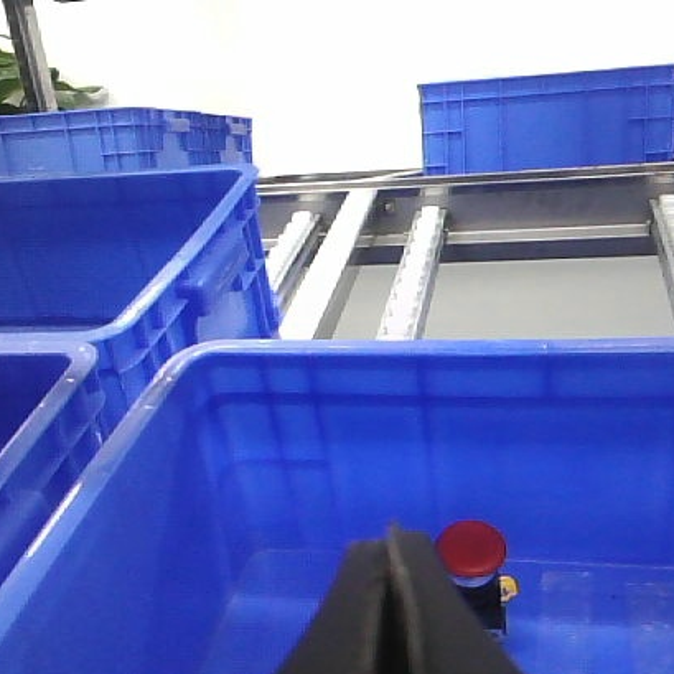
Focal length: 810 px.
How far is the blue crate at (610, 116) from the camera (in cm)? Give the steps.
Physical size ≈ 41.7 cm
Edge pixels: (423, 130), (673, 112)
Size in pixels = sqrt((673 - 423)^2 + (130 - 112)^2) = 251 px
Depth = focal length * physical size / size in pixels = 810 * 41.7 / 251 = 134.6 cm
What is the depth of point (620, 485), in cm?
47.2
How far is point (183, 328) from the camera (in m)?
0.59
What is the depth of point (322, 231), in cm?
111.5
